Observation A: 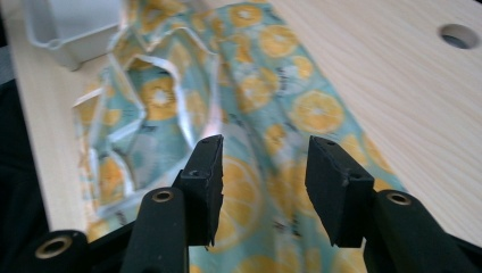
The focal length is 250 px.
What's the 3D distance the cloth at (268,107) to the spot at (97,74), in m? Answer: Roughly 0.217 metres.
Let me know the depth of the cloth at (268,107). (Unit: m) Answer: Roughly 0.266 metres.
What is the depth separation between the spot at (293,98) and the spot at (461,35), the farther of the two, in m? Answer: Roughly 0.057 metres.
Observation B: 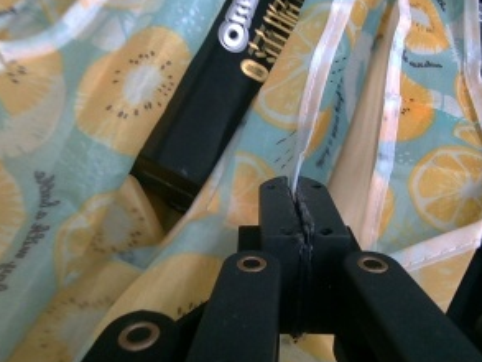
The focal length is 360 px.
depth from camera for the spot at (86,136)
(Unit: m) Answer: Roughly 0.148 metres.
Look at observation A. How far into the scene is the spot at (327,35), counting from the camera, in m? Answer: Roughly 0.331 metres.
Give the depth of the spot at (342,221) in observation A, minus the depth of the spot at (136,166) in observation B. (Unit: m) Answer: -0.067 metres.
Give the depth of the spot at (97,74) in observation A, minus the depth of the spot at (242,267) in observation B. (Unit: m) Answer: 0.235 metres.
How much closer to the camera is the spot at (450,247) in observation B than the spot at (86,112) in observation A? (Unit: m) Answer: 0.140 metres.
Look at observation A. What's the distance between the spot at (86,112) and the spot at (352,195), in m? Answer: Roughly 0.283 metres.
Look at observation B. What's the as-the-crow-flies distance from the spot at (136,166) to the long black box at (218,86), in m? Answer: Roughly 0.047 metres.
